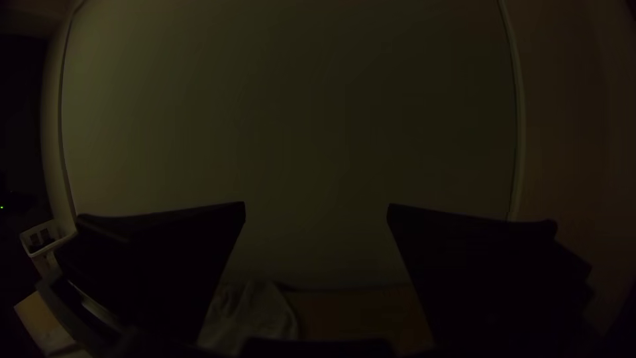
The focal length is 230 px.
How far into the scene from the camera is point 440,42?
1.435ft

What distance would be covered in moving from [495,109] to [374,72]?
1.120 ft

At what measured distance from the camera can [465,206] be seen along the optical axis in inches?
18.75

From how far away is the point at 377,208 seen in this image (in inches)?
19.21

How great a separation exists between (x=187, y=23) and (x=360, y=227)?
0.684m

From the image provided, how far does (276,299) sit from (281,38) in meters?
0.611

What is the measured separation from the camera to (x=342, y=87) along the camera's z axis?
1.524 ft

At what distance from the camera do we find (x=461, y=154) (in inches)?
18.25

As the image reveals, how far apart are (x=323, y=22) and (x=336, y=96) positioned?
17.6cm

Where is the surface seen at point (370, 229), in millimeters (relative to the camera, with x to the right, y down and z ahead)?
(124, 179, 494)

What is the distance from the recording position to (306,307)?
0.433 metres

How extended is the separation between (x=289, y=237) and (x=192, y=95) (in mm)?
417

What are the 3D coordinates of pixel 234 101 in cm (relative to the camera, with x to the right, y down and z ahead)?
(-18.5, -11.2, 48.3)

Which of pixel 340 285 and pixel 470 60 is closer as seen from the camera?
pixel 470 60

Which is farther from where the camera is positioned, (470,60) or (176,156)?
(176,156)

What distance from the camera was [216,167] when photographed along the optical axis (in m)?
0.502

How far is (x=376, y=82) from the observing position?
18.07 inches

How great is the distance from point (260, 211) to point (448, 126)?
1.569 ft

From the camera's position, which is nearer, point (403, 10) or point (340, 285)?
point (403, 10)

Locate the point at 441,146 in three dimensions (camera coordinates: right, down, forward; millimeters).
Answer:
(284, -10, 465)

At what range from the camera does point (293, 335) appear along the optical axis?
343 mm
